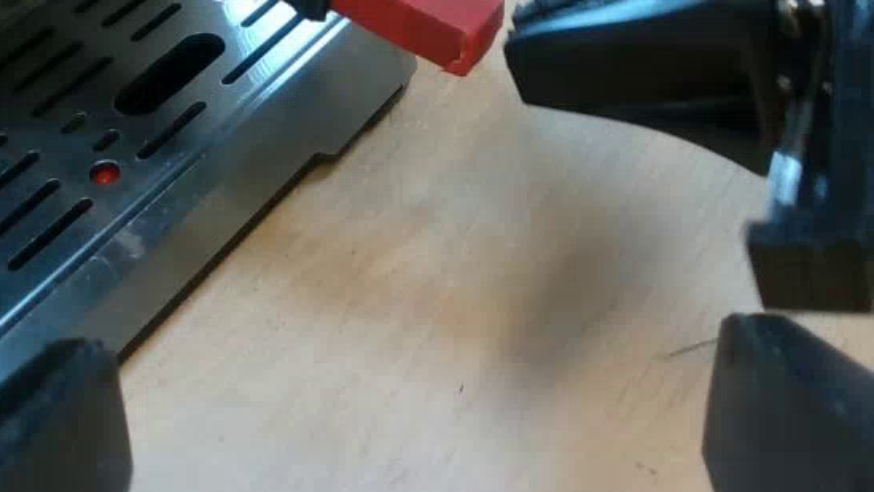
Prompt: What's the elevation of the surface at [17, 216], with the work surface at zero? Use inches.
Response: about 2.1 inches

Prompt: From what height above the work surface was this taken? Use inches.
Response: about 12.5 inches

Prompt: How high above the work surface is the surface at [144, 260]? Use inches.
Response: about 1.9 inches

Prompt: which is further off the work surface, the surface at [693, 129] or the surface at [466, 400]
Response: the surface at [693, 129]

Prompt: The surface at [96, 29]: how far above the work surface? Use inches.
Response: about 2.2 inches

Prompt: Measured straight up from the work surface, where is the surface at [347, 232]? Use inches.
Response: about 0.0 inches

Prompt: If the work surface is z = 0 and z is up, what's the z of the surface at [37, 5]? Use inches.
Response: about 2.3 inches

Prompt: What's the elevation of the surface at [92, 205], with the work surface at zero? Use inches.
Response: about 2.2 inches

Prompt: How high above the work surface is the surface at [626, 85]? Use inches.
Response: about 6.4 inches

